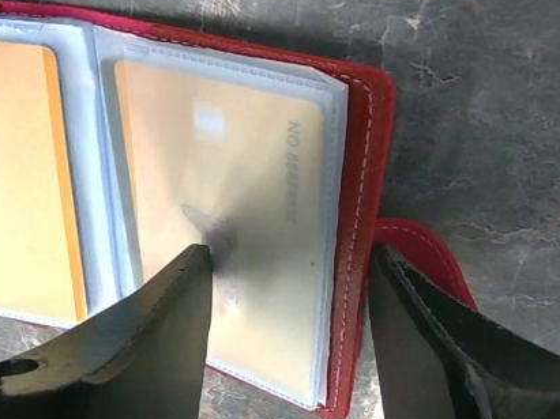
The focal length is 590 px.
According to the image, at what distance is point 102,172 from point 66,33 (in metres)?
0.04

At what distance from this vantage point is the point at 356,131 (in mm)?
133

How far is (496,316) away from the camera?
0.15m

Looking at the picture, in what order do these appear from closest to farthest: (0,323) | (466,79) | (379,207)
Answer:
(466,79) < (379,207) < (0,323)

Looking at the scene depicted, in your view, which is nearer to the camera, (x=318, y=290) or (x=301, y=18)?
(x=301, y=18)

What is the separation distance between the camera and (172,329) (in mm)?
98

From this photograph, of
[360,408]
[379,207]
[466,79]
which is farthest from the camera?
[360,408]

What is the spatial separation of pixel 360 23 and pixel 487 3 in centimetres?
2.6

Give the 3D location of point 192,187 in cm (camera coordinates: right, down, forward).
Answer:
(-2.2, -0.6, 15.1)

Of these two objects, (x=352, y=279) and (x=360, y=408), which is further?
(x=360, y=408)

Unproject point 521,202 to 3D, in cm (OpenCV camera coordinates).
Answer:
(5.6, -0.2, 13.5)

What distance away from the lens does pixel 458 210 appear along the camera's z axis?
141 mm

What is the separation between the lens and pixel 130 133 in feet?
0.49

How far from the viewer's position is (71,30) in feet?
0.46

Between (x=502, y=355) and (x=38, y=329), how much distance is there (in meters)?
0.17

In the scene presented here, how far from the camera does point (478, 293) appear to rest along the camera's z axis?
5.90 inches

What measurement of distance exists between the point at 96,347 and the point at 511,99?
0.10 m

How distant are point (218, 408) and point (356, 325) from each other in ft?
0.22

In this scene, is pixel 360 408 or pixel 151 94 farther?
pixel 360 408

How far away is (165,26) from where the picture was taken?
0.455 ft

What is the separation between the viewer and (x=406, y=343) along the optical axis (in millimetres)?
95

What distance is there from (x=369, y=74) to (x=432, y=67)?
0.01m

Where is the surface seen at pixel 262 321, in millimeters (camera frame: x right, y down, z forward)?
(-5, 30, 161)
